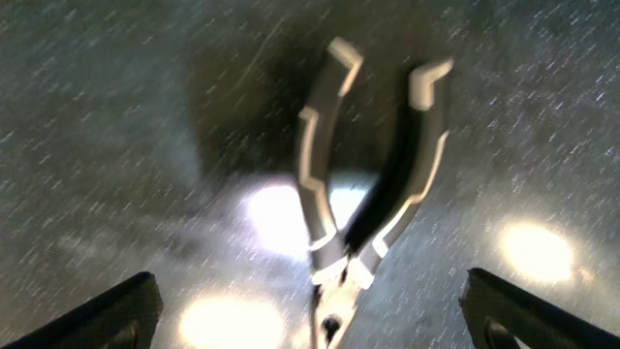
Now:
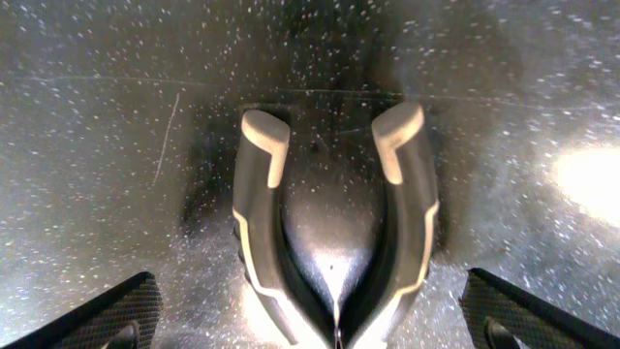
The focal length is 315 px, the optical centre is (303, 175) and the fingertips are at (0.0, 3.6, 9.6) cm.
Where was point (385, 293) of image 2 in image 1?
[398, 201]
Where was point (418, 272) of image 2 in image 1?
[426, 182]
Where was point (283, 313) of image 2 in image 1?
[320, 205]
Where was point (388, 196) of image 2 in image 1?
[411, 129]
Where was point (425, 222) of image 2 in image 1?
[438, 144]
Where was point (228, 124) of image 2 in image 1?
[310, 50]
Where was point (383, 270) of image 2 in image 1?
[396, 187]
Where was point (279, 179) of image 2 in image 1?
[347, 91]
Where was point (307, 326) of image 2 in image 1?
[331, 226]
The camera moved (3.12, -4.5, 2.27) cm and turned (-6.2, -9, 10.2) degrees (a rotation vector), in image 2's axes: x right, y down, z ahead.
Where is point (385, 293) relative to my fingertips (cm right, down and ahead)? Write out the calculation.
In image 1: (398, 201)
Lens distortion: small
Without the rotation = (398, 201) rotated by (6.2, 9, -10.2) degrees = (455, 145)
Disparity in y = 145 - 293 = -148 px
Pixels from centre = 145 - 175 = -30 px
Depth = (focal length · move down - pixels from centre · move ahead) / disparity = (315 · (-4.5) - (-30) · 2.27) / (-148) = (-1417.5 - (-68.1)) / (-148) = -1349.4 / (-148) = 9.1 cm
Right of the camera = (x - centre x) · depth / focal length = (385 - 303) · 9.1 / 315 = 2.4 cm
Down from the camera = (y - centre y) · depth / focal length = (293 - 175) · 9.1 / 315 = 3.4 cm
Offset = (right, down, depth) - fingertips = (2.4, 3.4, 9.1) - (0.0, 3.6, 9.6) = (2.4, -0.2, -0.5) cm
Between the fingers? maybe
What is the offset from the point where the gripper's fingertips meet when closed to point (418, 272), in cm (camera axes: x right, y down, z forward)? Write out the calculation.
In image 1: (426, 182)
Lens distortion: small
Without the rotation = (426, 182) rotated by (6.2, 9, -10.2) degrees = (484, 119)
Disparity in y = 119 - 272 = -153 px
Pixels from centre = 119 - 175 = -56 px
Depth = (focal length · move down - pixels from centre · move ahead) / disparity = (315 · (-4.5) - (-56) · 2.27) / (-153) = (-1417.5 - (-127.12)) / (-153) = -1290.38 / (-153) = 8.4 cm
Right of the camera = (x - centre x) · depth / focal length = (418 - 303) · 8.4 / 315 = 3.1 cm
Down from the camera = (y - centre y) · depth / focal length = (272 - 175) · 8.4 / 315 = 2.6 cm
Offset = (right, down, depth) - fingertips = (3.1, 2.6, 8.4) - (0.0, 3.6, 9.6) = (3.1, -1.0, -1.2) cm
Between the fingers? maybe
